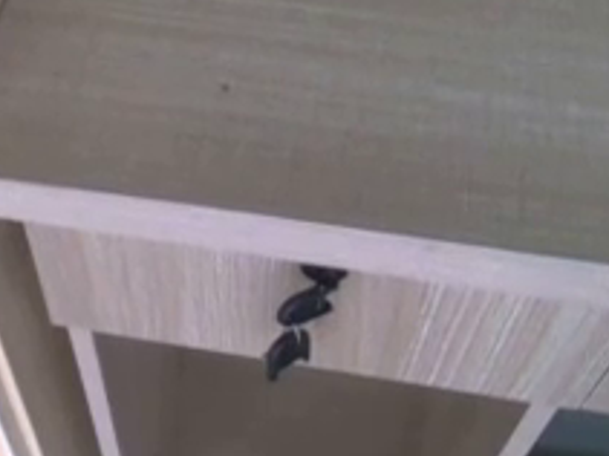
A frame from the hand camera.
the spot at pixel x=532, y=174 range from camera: 43.3 centimeters
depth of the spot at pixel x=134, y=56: 45.4 centimeters
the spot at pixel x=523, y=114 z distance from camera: 45.5 centimeters
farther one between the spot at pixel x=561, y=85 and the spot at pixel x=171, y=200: the spot at pixel x=561, y=85
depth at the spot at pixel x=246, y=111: 43.9 centimeters
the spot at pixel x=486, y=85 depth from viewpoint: 46.4 centimeters
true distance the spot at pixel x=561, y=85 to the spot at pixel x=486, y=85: 3.5 centimeters
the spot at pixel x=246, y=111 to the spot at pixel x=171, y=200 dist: 6.2 centimeters
